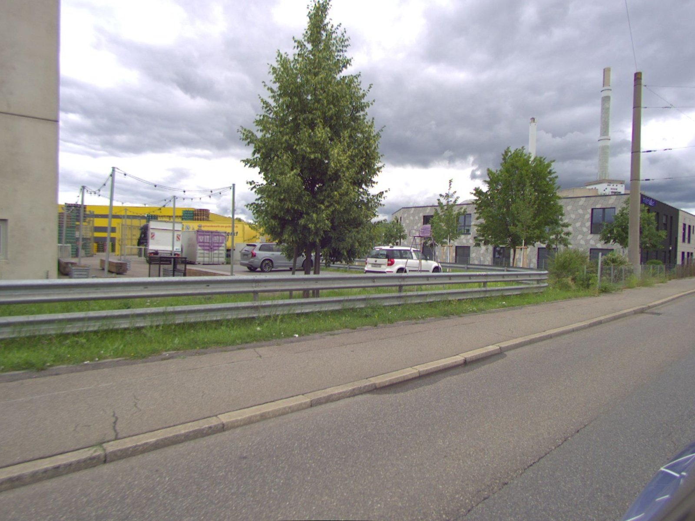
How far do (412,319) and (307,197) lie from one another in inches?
130

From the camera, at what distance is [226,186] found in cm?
1191

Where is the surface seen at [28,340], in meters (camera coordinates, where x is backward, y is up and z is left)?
(-5.39, -0.99, 4.12)

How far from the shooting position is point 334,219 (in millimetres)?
9956

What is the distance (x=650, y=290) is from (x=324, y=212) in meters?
17.6

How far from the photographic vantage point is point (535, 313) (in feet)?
35.3

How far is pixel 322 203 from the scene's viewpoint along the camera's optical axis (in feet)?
30.5

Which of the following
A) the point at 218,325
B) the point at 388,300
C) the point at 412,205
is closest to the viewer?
the point at 218,325

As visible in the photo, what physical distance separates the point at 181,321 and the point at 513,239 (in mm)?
26755

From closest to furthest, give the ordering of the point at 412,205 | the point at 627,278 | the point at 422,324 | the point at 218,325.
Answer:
the point at 218,325, the point at 422,324, the point at 627,278, the point at 412,205

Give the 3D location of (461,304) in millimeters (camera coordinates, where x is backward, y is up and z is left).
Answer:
(-11475, -1108, -2964)

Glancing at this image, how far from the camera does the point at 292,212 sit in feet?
30.5

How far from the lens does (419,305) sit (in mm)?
10495

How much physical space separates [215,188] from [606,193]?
138 ft

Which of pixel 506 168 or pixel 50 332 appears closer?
pixel 50 332

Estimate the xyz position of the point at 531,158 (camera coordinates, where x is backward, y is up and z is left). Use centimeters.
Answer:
(-2810, 629, -1175)

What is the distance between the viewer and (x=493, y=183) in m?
29.7

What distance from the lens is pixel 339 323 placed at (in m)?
7.94

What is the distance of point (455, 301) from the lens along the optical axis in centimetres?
1168

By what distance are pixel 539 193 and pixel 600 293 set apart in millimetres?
12649

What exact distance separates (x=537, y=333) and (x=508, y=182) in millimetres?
22245

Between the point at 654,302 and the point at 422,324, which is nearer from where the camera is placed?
the point at 422,324

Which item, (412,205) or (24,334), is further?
(412,205)
